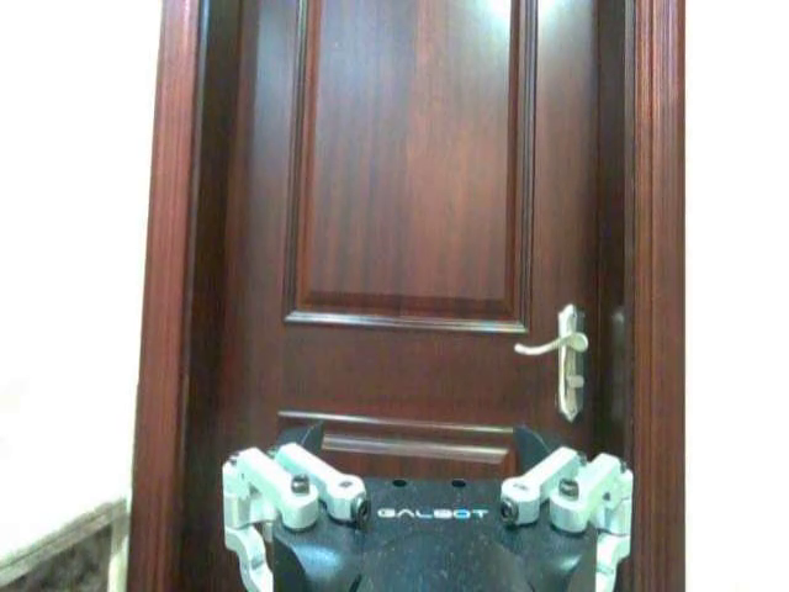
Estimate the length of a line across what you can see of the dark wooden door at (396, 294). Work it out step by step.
Physical size ≈ 67.8 cm
Opposite edges: (222, 294), (597, 294)
Size in pixels = 597 − 222 = 375 px
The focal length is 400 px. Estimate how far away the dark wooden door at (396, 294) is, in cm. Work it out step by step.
Depth = focal length × physical size / size in pixels = 400 × 67.8 / 375 = 72.3 cm
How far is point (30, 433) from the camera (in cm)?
64.7
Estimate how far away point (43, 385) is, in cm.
65.4
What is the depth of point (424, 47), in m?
0.758
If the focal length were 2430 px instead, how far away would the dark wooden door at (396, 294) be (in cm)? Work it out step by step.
Depth = focal length × physical size / size in pixels = 2430 × 67.8 / 375 = 439.3 cm
